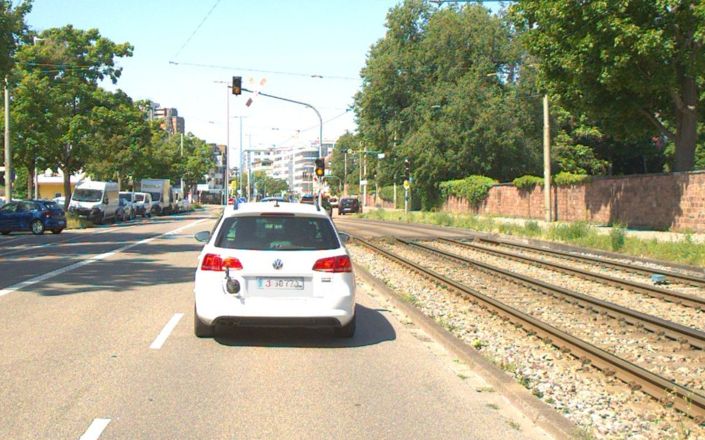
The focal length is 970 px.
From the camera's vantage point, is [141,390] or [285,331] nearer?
[141,390]

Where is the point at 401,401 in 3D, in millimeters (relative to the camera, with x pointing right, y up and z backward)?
(359, -1295, -7348)

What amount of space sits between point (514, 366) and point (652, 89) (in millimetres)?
31419

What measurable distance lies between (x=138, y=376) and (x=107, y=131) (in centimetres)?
6151

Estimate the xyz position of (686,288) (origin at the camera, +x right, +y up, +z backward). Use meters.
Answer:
(5.79, -1.13, -17.38)

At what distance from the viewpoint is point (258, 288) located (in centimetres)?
958

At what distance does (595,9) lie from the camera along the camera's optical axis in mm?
32061

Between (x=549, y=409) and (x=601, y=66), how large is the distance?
2827cm

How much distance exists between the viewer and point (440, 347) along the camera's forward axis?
9850 millimetres

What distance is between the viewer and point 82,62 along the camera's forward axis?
6154 cm

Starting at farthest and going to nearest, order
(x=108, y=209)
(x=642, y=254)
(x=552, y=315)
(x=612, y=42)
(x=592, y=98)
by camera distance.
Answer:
(x=108, y=209)
(x=592, y=98)
(x=612, y=42)
(x=642, y=254)
(x=552, y=315)

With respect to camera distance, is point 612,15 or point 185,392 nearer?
point 185,392

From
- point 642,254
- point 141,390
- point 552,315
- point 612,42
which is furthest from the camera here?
point 612,42

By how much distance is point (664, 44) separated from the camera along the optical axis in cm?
3218

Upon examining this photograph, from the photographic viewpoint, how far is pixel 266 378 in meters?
8.12

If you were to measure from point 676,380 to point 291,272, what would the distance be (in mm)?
3761

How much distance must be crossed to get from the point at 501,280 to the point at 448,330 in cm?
808

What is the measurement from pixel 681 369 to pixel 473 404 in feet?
9.20

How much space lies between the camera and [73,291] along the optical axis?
1527cm

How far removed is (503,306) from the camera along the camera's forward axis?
13.5 meters

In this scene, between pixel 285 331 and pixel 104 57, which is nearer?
pixel 285 331

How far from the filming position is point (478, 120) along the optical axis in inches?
3107

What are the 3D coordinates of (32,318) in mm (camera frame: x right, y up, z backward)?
(-3993, -1172, -11977)
